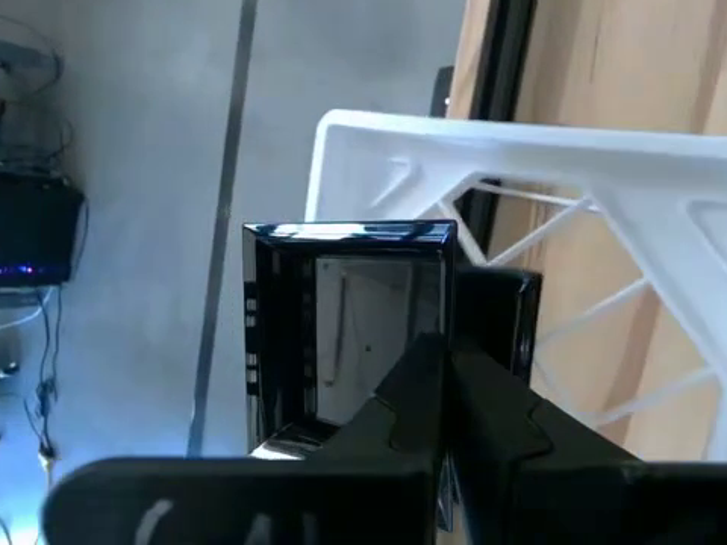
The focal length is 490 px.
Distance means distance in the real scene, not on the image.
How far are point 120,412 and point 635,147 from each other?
2499mm

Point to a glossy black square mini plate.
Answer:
[349, 327]

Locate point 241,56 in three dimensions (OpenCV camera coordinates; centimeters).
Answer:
(-41.2, -73.8, 171.9)

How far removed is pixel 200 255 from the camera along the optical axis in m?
1.876

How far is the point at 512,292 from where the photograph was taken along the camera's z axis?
11.2 cm

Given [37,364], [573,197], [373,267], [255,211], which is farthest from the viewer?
[37,364]

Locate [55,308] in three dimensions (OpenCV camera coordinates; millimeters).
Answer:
(-1534, 179, 2574)

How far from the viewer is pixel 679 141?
9.9 centimetres

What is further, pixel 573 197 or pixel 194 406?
pixel 194 406

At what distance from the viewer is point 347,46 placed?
1.445 m

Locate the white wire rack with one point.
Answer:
[582,167]

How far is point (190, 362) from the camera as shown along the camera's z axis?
1932 millimetres

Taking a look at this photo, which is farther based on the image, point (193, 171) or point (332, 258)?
point (193, 171)

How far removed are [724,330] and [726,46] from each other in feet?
0.616

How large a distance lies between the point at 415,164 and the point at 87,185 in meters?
2.590

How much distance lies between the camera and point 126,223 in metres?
2.172

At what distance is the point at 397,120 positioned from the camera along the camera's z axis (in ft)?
0.462

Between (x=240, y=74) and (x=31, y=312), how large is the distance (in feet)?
6.231

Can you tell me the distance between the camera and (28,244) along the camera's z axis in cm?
233.7
